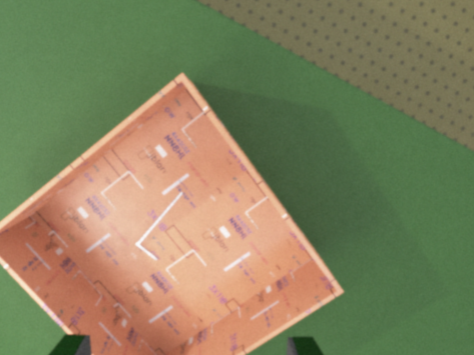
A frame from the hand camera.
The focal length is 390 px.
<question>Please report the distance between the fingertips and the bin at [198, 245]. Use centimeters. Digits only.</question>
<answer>22</answer>
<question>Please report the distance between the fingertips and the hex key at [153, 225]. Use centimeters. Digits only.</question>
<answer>22</answer>
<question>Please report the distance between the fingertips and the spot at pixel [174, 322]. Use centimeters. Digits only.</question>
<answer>24</answer>
